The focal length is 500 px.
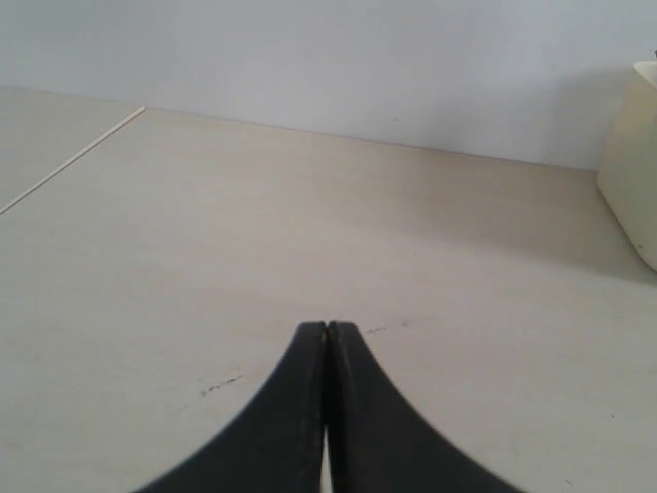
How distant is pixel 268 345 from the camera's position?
0.361 m

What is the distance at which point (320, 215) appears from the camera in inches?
20.28

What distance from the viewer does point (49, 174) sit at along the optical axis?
0.543 meters

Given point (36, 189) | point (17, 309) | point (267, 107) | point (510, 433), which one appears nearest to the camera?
point (510, 433)

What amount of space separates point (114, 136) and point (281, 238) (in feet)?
0.986

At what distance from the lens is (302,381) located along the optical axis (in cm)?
8.7

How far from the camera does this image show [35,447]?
0.285 m

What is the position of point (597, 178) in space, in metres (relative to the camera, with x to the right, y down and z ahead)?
(0.322, -0.054, 0.604)

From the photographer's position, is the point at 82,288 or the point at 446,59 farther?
the point at 446,59

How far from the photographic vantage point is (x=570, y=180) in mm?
627

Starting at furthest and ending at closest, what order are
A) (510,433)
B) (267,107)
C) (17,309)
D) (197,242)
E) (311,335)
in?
(267,107) > (197,242) > (17,309) > (510,433) > (311,335)

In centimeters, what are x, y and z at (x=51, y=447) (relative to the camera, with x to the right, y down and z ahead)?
(-15.4, 12.5, 28.6)

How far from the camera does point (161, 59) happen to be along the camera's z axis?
2.210ft

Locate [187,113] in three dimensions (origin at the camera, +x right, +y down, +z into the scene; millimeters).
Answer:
(-195, -155, 712)

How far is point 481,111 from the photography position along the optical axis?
0.637 m

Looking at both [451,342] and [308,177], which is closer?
[451,342]

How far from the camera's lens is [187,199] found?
520 mm

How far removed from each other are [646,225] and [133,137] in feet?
1.877

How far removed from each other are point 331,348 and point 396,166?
21.16 inches

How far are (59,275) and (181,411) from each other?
0.173m

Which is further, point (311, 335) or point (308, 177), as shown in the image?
point (308, 177)

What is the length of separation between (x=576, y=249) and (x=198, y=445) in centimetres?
39.0

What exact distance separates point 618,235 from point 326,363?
0.521m
